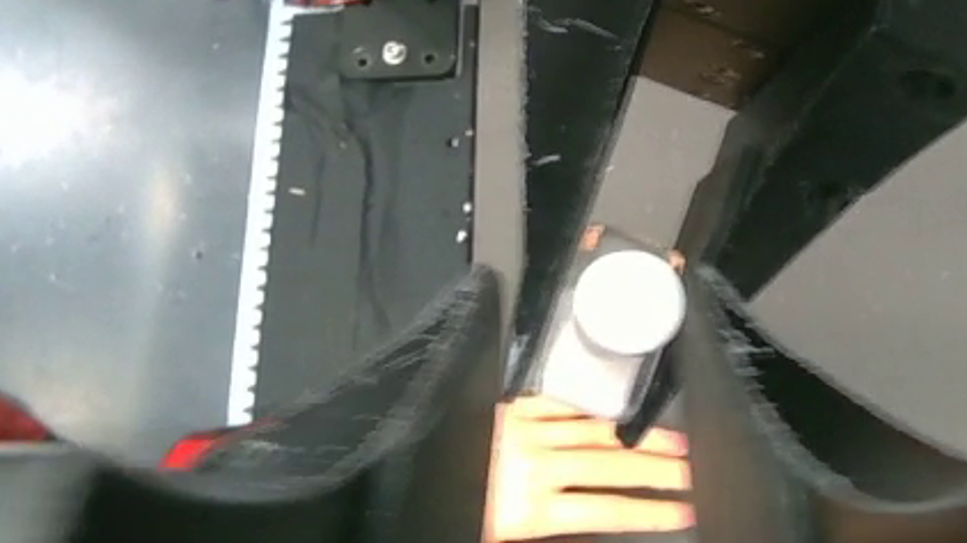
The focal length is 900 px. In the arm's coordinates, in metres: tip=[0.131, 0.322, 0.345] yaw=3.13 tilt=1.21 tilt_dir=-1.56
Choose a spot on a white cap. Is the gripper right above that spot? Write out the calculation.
White cap: at (626, 294)
Going straight down, the gripper lands at: (591, 285)
Gap right in the image ≈ 0.006 m
Gap up in the image ≈ -0.004 m
Image right, in the arm's axes = (cos(yaw), sin(yaw)) = (cos(3.13), sin(3.13)) = (-1.000, 0.012)
Image up, in the arm's axes = (-sin(yaw), cos(yaw)) = (-0.012, -1.000)
Move = gap right × image right + gap up × image up = 0.006 × (-1.000, 0.012) + (-0.004) × (-0.012, -1.000) = (-0.006, 0.004) m
Target = tip + move = (0.131, 0.322) + (-0.006, 0.004) = (0.125, 0.326) m
Distance to move = √((-0.006)² + 0.004²) = 0.007 m
Lined up (within 0.02 m)? 0.007 < 0.02, so yes
